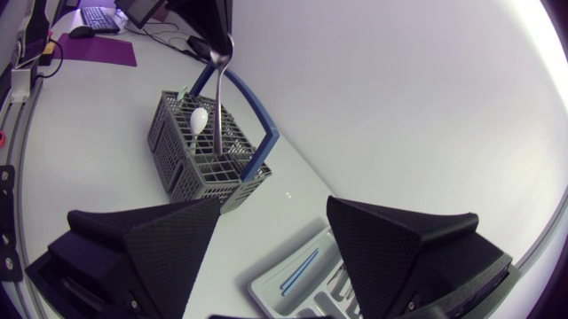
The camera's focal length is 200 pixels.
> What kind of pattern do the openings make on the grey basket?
The openings form a grid-like lattice of small holes and slots.
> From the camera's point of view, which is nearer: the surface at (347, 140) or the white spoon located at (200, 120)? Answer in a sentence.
From the camera's viewpoint, the closer of the surface at (347, 140) and the white spoon located at (200, 120) is the white spoon located at (200, 120).
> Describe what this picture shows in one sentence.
A spoon is held above a grey cutlery basket on a white table, with a pale tray partly visible nearby and dark gripper fingers in the foreground.
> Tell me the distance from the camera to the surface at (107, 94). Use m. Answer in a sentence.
Measured from the camera, the surface at (107, 94) is 0.360 m away.
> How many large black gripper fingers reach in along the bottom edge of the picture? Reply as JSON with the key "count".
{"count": 2}
